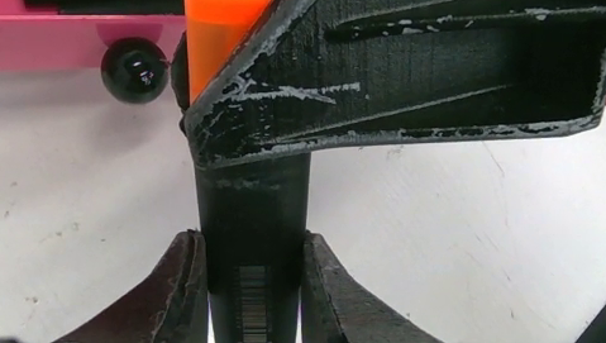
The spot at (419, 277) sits 34 centimeters from the camera.
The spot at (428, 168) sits 38 centimeters from the camera.
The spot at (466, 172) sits 38 centimeters from the camera.
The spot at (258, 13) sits 11 centimeters from the camera.
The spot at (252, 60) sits 11 centimeters from the camera.
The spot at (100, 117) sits 31 centimeters from the camera.
